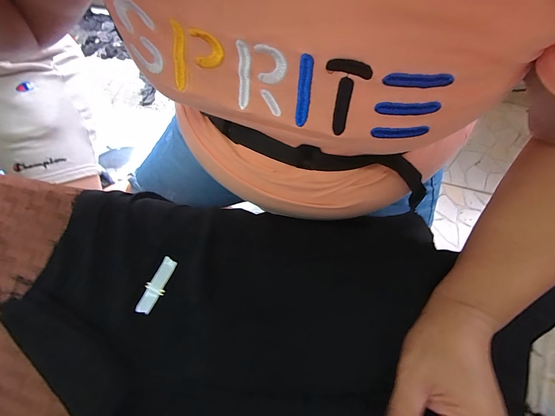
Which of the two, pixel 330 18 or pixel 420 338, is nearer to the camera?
pixel 330 18

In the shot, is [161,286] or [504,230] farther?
[161,286]

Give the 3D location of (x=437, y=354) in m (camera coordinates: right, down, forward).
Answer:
(0.109, 0.100, 0.193)

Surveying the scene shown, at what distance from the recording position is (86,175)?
0.54m

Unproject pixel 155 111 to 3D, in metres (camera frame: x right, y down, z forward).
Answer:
(-0.538, -0.424, 1.244)

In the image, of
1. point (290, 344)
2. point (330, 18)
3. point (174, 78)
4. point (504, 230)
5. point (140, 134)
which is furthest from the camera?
point (140, 134)

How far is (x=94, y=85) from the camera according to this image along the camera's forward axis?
4.082ft

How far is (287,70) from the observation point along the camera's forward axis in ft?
0.53

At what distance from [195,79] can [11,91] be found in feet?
1.71

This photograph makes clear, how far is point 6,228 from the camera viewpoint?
280mm

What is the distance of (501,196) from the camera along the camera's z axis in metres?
0.24

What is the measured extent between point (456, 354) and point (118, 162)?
47.55 inches

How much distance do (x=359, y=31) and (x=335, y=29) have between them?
0.038 feet

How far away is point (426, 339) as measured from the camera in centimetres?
20.3

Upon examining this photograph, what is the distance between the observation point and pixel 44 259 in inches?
10.52

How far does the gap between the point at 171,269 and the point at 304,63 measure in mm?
205

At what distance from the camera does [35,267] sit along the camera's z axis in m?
0.27

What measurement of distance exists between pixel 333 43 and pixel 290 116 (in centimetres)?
5.0

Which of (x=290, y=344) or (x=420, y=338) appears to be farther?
(x=290, y=344)

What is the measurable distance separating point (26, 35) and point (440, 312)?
39.9 cm

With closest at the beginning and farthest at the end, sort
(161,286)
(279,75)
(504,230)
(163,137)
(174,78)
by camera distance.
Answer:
(279,75)
(174,78)
(504,230)
(161,286)
(163,137)

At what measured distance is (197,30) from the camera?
15.7 centimetres

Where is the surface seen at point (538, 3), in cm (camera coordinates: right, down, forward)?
(10.2, -8.0, 11.1)
